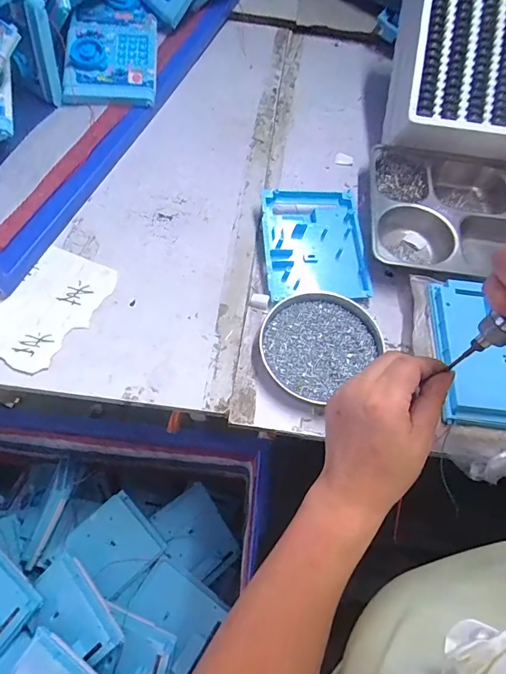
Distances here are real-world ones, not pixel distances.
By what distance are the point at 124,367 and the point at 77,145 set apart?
345mm

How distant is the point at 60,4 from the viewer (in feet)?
1.887

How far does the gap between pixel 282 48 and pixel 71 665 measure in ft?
3.511

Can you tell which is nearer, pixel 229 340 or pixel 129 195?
pixel 229 340

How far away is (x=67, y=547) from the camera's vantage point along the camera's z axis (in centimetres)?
70.0

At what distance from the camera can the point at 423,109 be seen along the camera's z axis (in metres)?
0.532

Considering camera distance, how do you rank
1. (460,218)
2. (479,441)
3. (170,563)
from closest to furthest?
1. (479,441)
2. (460,218)
3. (170,563)

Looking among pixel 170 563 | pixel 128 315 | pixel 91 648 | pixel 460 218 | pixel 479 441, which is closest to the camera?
pixel 479 441

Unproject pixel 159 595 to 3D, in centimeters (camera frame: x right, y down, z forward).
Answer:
(-15.9, 44.0, 70.5)

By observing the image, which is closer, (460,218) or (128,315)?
(128,315)

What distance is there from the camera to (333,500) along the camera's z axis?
11.58 inches

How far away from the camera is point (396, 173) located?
1.928 ft

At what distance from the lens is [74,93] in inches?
23.54

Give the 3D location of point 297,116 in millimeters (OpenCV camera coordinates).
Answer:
(72, -361, 677)

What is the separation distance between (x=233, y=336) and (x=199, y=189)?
239 millimetres

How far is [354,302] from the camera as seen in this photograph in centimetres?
49.0

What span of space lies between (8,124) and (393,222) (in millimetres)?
512

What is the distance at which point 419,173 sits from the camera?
592mm

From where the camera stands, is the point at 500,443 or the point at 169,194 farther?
the point at 169,194

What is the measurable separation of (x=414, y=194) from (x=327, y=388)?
0.999 feet

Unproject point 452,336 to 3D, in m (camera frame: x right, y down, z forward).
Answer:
(0.211, -0.001, 0.438)

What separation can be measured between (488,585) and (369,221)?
1.391 feet

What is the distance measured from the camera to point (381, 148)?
588 millimetres
